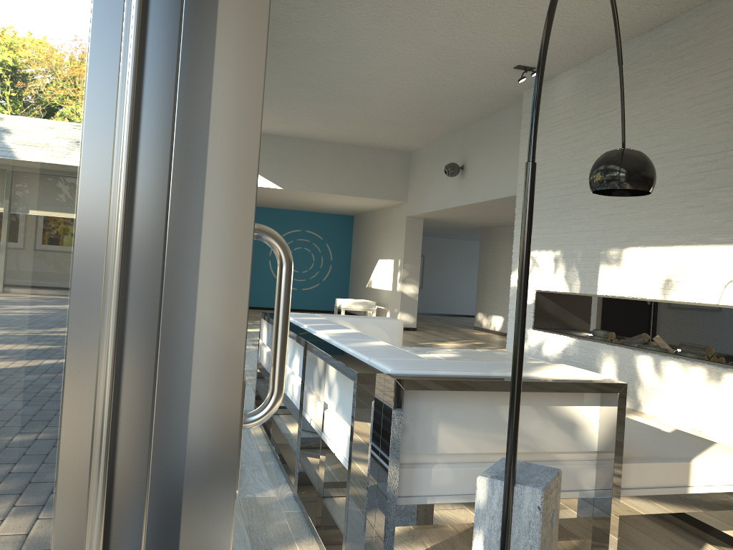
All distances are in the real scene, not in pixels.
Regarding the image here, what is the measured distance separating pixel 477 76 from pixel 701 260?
311 cm

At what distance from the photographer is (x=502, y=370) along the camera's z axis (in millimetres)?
2002

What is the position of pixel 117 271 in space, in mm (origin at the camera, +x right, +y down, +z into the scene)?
(-234, 4, 596)

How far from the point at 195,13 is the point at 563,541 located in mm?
2279

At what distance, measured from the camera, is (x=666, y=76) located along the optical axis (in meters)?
4.92

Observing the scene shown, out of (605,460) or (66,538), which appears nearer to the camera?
(66,538)

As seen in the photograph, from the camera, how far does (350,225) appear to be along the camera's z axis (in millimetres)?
14146

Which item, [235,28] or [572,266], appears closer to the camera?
[235,28]

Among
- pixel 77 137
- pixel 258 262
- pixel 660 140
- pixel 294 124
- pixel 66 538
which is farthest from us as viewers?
pixel 258 262

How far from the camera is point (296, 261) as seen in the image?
13.8 meters

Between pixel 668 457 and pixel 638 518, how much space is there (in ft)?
1.92

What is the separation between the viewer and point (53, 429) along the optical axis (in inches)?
13.2

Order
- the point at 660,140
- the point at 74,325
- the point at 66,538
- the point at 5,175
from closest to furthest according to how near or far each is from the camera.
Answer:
the point at 5,175 → the point at 74,325 → the point at 66,538 → the point at 660,140

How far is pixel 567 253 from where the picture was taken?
6.01 meters

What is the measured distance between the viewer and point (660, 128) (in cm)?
496

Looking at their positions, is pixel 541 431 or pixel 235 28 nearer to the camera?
pixel 235 28

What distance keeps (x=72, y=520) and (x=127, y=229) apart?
0.93 ft

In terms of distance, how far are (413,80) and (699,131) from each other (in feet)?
10.4

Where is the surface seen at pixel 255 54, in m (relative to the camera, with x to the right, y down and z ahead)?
(-0.12, -0.23, 0.68)

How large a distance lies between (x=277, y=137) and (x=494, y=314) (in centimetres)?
498

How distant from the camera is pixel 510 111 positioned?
7.61 metres

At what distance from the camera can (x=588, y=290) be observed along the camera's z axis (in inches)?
223

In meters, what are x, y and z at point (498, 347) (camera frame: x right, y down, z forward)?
(1.90, 1.16, 9.11)
